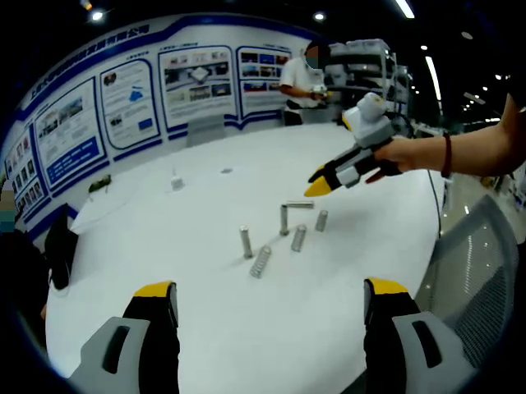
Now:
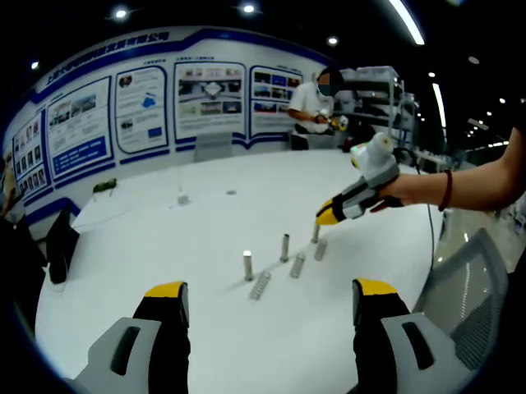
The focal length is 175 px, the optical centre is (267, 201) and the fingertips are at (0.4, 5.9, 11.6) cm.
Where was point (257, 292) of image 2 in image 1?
[258, 269]
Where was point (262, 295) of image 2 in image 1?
[263, 272]
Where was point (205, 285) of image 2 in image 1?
[203, 266]
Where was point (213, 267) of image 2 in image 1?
[210, 247]
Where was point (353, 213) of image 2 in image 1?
[349, 177]
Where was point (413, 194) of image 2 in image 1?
[411, 159]
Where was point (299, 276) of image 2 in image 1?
[301, 249]
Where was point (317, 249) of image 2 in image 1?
[318, 219]
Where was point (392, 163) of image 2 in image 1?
[386, 123]
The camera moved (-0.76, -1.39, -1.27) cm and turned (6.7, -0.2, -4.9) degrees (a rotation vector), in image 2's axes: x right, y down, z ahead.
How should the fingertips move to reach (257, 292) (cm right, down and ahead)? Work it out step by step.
Same point in image 1: (258, 269)
Lens distortion: small
Corrected for the turn = (258, 269) rotated by (-6.7, 0.2, 4.9) degrees = (251, 293)
Disparity in x = 251 - 257 = -6 px, too small to triangulate
Estimated depth ≈ 24.5 cm
Right of the camera ≈ -1.5 cm
Down from the camera ≈ 14.3 cm
From the fingertips = (right, down, depth) - fingertips = (-1.5, 14.3, 24.5) - (0.4, 5.9, 11.6) = (-1.9, 8.4, 12.9) cm
If I closed now, would that point be between the fingertips? no
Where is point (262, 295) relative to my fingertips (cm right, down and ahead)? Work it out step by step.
Same point in image 1: (263, 272)
Lens distortion: small
Corrected for the turn = (263, 272) rotated by (-6.7, 0.2, 4.9) degrees = (256, 296)
Disparity in x = 256 - 262 = -6 px, too small to triangulate
Estimated depth ≈ 24.2 cm
Right of the camera ≈ -0.7 cm
Down from the camera ≈ 14.7 cm
From the fingertips = (right, down, depth) - fingertips = (-0.7, 14.7, 24.2) - (0.4, 5.9, 11.6) = (-1.1, 8.8, 12.6) cm
If I closed now, would that point be between the fingertips? no
